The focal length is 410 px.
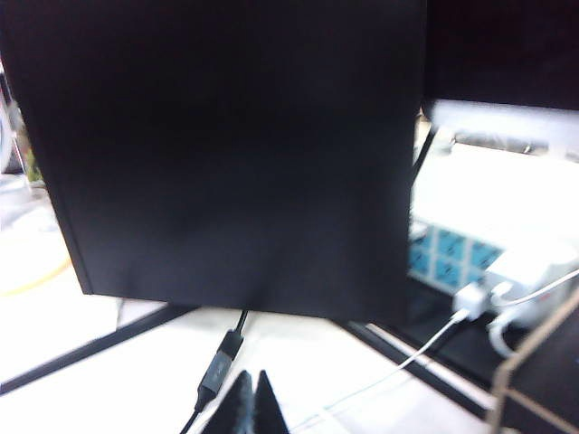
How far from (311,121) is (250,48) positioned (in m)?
0.070

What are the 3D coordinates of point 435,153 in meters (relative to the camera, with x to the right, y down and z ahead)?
(0.183, -0.081, 0.535)

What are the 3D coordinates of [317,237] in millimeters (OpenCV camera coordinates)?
(21, 19, 367)

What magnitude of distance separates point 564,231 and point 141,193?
0.412m

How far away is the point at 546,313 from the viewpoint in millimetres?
427

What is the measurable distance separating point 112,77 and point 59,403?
1.004ft

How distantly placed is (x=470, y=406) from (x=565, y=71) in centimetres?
27.9

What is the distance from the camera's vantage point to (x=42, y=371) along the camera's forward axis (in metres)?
0.427

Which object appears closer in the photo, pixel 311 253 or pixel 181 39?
pixel 181 39

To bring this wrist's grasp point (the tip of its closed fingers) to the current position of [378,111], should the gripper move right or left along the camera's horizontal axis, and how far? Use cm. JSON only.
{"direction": "right", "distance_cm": 7.0}

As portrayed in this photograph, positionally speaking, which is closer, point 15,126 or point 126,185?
point 126,185

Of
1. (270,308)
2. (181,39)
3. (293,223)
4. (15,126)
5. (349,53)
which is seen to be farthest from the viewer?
(15,126)

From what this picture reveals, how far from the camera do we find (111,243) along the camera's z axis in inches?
16.98

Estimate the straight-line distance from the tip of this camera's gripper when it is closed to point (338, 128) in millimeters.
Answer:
247

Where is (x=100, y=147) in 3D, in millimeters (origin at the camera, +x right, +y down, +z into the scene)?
(-177, -62, 377)

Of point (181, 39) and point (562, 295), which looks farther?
point (562, 295)

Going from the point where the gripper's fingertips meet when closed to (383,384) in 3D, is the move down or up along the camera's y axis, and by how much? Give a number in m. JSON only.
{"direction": "down", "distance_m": 0.124}

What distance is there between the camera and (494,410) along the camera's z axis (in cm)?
26.0

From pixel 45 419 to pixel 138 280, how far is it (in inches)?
5.84

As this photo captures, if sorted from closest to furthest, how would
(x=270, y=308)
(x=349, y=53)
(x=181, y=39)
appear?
(x=349, y=53), (x=181, y=39), (x=270, y=308)

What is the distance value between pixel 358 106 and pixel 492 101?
89 millimetres

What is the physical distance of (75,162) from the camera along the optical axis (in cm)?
39.2

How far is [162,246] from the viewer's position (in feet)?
1.370

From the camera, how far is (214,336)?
1.530 ft

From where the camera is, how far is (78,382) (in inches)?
16.34

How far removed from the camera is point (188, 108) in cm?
33.8

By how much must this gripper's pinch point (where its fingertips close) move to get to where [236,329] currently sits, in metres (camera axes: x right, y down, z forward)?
(-0.053, 0.085, 0.345)
